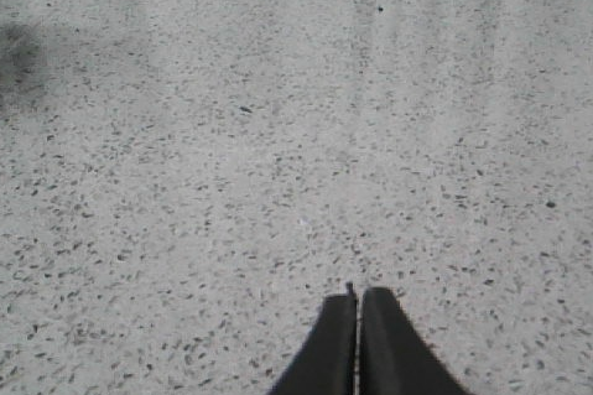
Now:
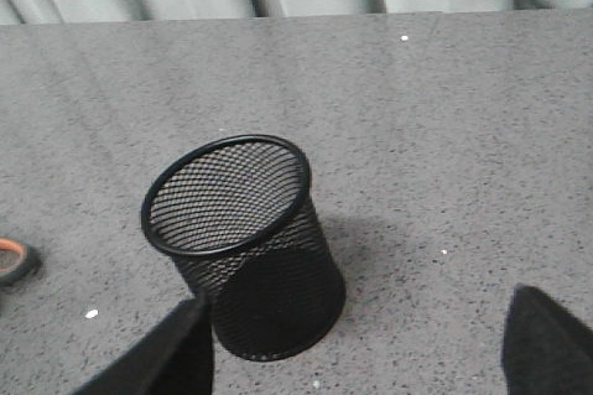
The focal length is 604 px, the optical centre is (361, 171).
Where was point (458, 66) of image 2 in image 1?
out of view
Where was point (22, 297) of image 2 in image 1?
out of view
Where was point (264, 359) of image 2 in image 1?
out of view
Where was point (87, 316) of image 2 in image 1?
out of view
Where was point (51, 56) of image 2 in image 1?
out of view
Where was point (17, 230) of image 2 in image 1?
out of view
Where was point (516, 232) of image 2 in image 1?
[238, 29]
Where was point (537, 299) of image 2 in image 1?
on the gripper
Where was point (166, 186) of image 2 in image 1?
out of view
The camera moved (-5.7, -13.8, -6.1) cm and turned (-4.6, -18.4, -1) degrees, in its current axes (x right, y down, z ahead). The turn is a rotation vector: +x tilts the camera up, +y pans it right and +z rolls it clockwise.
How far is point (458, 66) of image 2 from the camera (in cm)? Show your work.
Match in image 1: out of view, so can't triangulate
Estimated depth ≈ 52.8 cm
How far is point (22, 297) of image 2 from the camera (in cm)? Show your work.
Match in image 1: out of view, so can't triangulate
Estimated depth ≈ 41.2 cm
